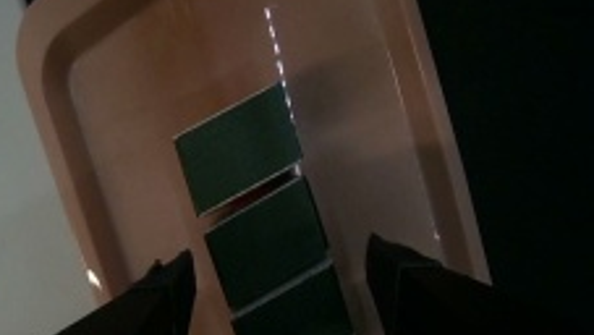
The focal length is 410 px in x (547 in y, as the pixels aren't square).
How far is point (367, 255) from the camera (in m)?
0.142
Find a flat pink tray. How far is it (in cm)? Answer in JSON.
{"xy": [367, 43], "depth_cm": 17.7}
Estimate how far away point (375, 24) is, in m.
0.176
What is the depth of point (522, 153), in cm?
18.7
